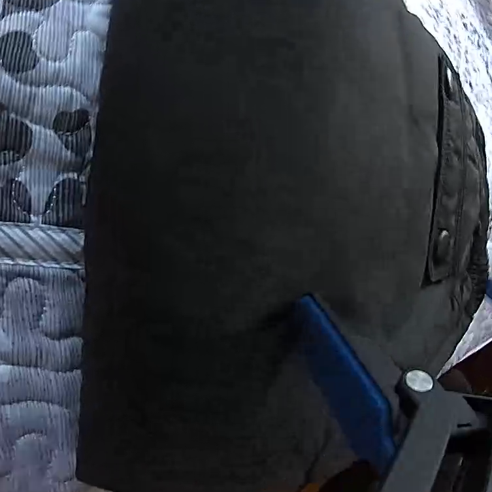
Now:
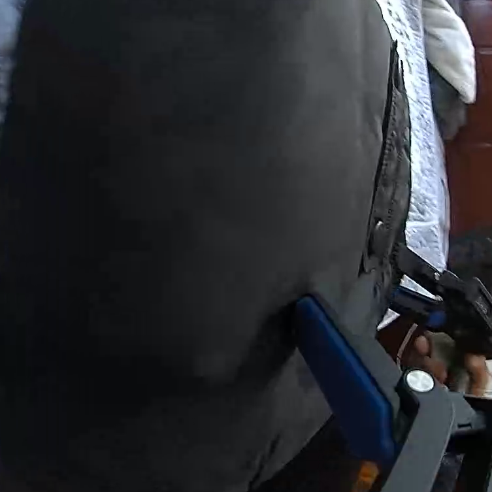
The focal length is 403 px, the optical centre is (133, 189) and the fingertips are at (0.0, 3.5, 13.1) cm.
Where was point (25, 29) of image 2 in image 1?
[105, 79]
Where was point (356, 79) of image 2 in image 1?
[397, 92]
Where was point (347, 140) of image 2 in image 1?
[389, 151]
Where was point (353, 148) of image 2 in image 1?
[399, 160]
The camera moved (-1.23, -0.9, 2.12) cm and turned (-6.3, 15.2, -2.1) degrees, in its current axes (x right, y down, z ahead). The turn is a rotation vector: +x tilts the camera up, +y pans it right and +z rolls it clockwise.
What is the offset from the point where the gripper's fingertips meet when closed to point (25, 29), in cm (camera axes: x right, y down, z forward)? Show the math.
In image 1: (105, 79)
Lens distortion: too large to triangulate
Depth ≈ 11.1 cm
Right of the camera ≈ -3.3 cm
Down from the camera ≈ -4.8 cm
Offset = (right, down, depth) - fingertips = (-3.3, -4.8, 11.1) - (0.0, 3.5, 13.1) = (-3.3, -8.3, -2.0) cm
Would the fingertips close on that exact spot? no
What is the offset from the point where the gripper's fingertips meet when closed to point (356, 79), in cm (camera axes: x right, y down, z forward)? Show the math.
In image 1: (397, 92)
Lens distortion: too large to triangulate
Depth ≈ 12.6 cm
Right of the camera ≈ 8.1 cm
Down from the camera ≈ -4.0 cm
Offset = (right, down, depth) - fingertips = (8.1, -4.0, 12.6) - (0.0, 3.5, 13.1) = (8.1, -7.5, -0.5) cm
Would the fingertips close on that exact spot? no
